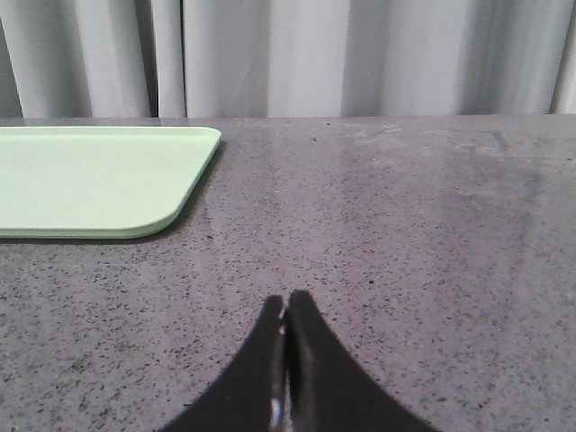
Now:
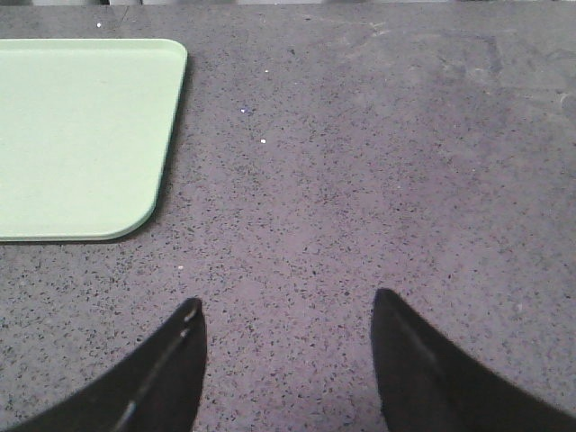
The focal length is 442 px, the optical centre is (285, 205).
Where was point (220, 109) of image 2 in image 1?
[247, 168]
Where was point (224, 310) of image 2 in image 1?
[237, 291]
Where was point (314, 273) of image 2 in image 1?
[335, 267]
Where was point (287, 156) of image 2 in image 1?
[308, 193]
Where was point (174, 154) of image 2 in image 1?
[200, 192]
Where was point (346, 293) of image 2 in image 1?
[371, 282]
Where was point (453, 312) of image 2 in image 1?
[493, 298]
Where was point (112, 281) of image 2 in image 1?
[123, 269]
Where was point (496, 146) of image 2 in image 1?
[515, 189]
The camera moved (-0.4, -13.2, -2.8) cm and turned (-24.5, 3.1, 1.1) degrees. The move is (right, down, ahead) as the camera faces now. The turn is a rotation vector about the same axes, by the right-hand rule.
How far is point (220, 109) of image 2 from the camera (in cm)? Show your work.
Match in image 1: (247, 168)
Lens distortion: small
Corrected for the turn = (247, 168) rotated by (24.5, -3.1, -1.1) degrees = (212, -43)
Parallax in y = -43 - 109 = -152 px
Pixels from centre = -43 - 205 = -248 px
Depth = (focal length * move down - pixels from centre * move ahead) / parallax = (442 * (-13.2) - (-248) * (-2.8)) / (-152) = (-5834.4 - 694.4) / (-152) = -6528.8 / (-152) = 43.0 cm
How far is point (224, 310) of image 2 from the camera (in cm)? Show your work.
Match in image 1: (237, 291)
Lens distortion: small
Corrected for the turn = (237, 291) rotated by (24.5, -3.1, -1.1) degrees = (212, 100)
Parallax in y = 100 - 310 = -210 px
Pixels from centre = 100 - 205 = -105 px
Depth = (focal length * move down - pixels from centre * move ahead) / parallax = (442 * (-13.2) - (-105) * (-2.8)) / (-210) = (-5834.4 - 294) / (-210) = -6128.4 / (-210) = 29.2 cm
